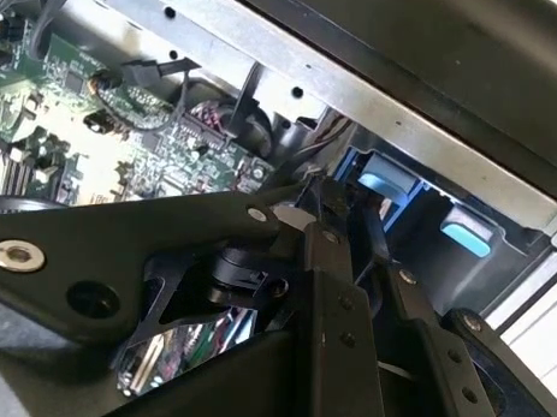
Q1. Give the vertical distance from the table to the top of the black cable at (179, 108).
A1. 3 centimeters

